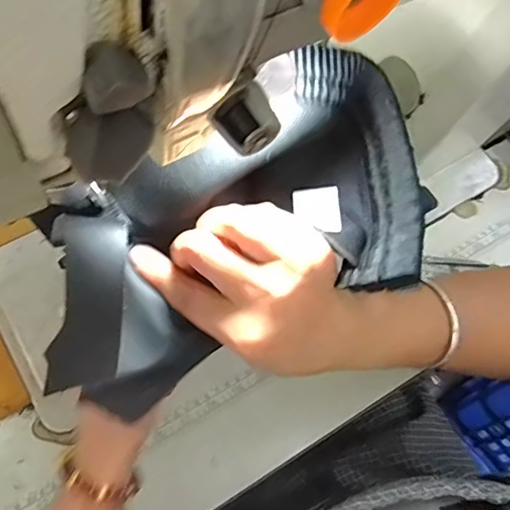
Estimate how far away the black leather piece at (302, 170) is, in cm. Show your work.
Edges: (45, 357), (418, 174)
Physical size ≈ 22.8 cm
Apparent size = √((418 − 45)² + (357 − 174)²) = 415 px
Focal length ≈ 520 px
Depth = focal length × physical size ÷ apparent size = 520 × 22.8 ÷ 415 = 28.6 cm
